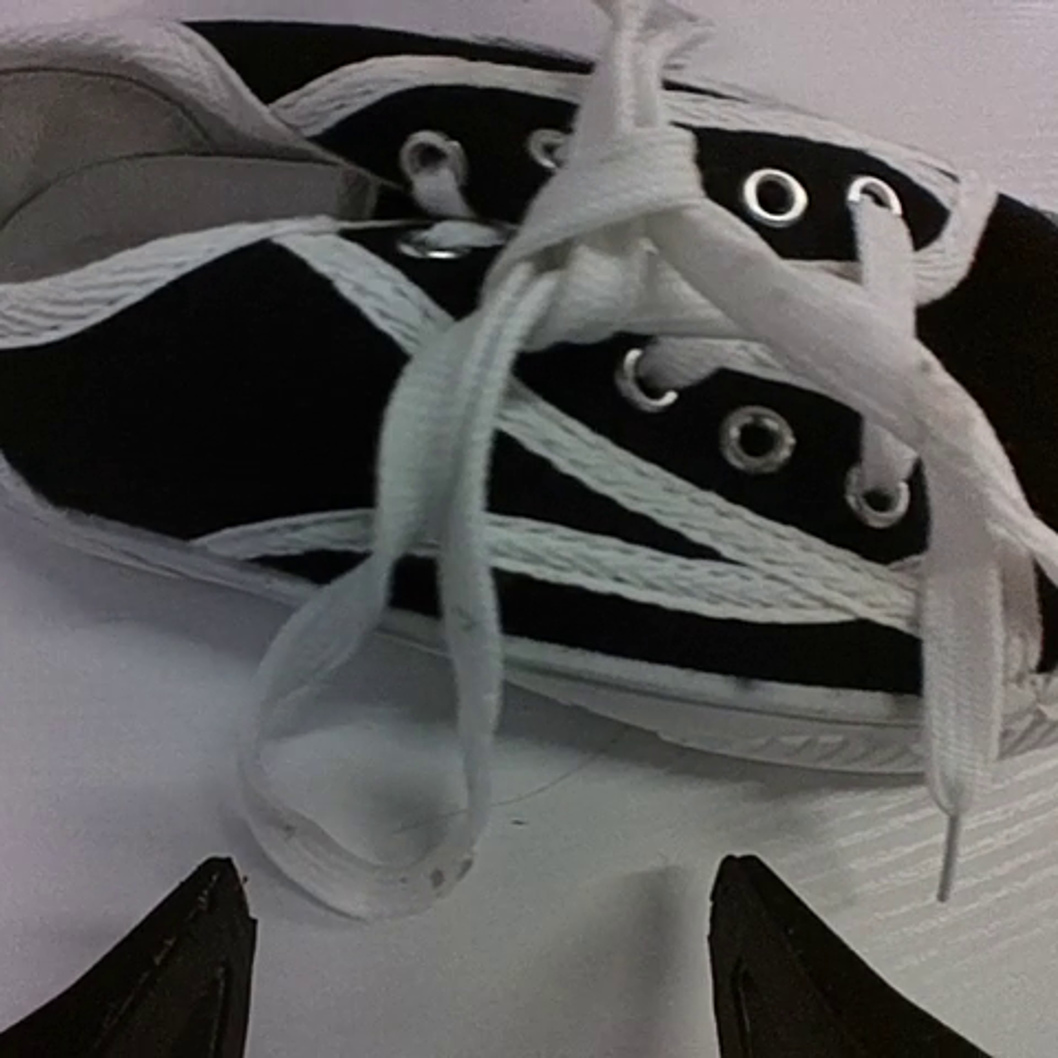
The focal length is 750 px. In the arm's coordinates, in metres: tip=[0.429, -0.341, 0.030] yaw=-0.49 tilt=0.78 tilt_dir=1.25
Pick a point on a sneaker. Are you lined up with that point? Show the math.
Sneaker: pixel (463, 419)
Going straight down, the gripper lands at: (505, 882)
Gap right in the image ≈ 0.005 m (measured parallel to the ground, though from here the point appears left of the landing spot)
Gap up in the image ≈ 0.052 m
Image right, in the arm's axes = (cos(yaw), sin(yaw)) = (cos(-0.49), sin(-0.49)) = (0.882, -0.471)
Image up, in the arm's axes = (-sin(yaw), cos(yaw)) = (0.471, 0.882)
Move = gap right × image right + gap up × image up = 0.005 × (0.882, -0.471) + 0.052 × (0.471, 0.882) = (0.029, 0.044) m
Goal = tip + move = (0.429, -0.341) + (0.029, 0.044) = (0.458, -0.297) m
Distance to move = √(0.029² + 0.044²) = 0.053 m
Lined up (within 0.02 m)? 0.053 ≥ 0.02, so no
